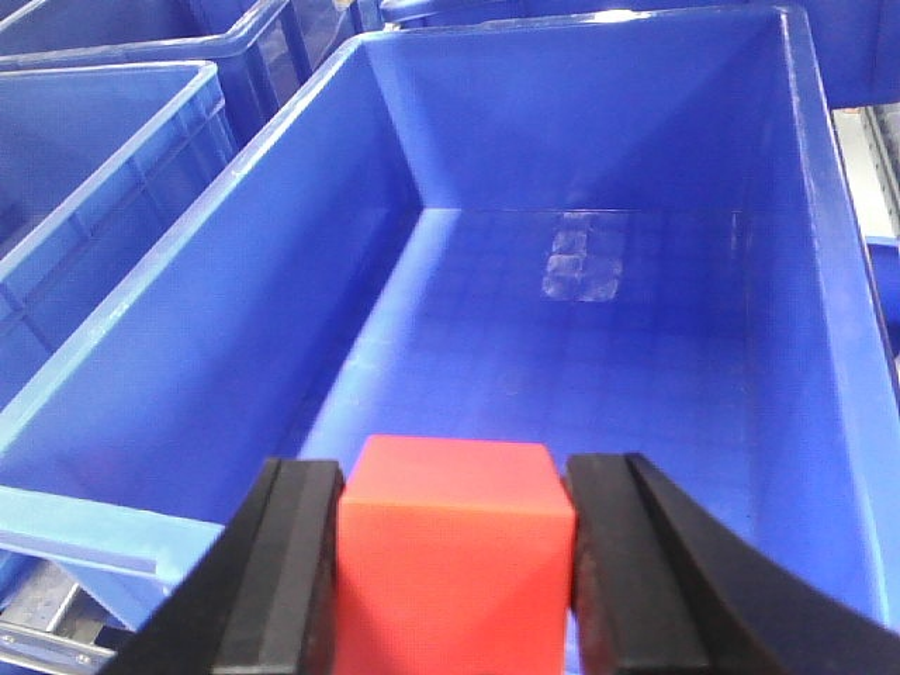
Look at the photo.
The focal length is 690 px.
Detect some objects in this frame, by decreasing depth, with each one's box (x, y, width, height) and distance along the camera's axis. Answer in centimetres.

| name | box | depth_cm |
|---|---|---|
| blue plastic bin | [0, 63, 235, 345] | 66.5 |
| blue plastic bin | [0, 0, 359, 145] | 65.3 |
| blue plastic bin | [0, 7, 900, 619] | 61.6 |

